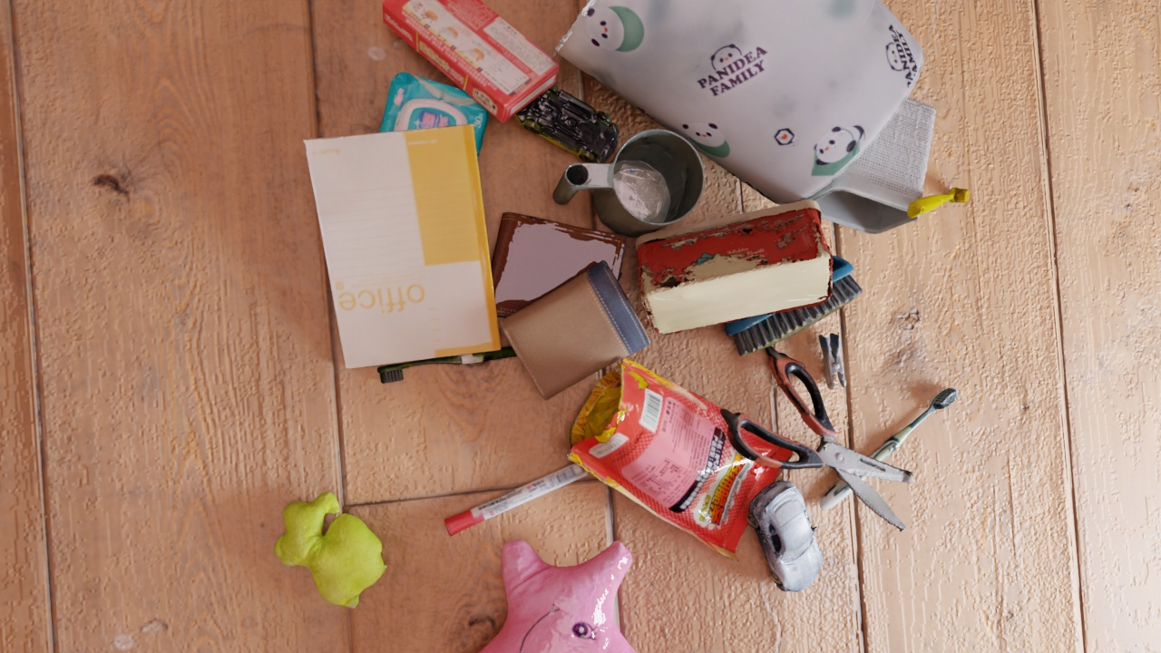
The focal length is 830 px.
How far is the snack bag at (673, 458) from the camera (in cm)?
78.7
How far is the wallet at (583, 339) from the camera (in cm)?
76.6
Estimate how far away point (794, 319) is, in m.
0.79
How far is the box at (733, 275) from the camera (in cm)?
75.1
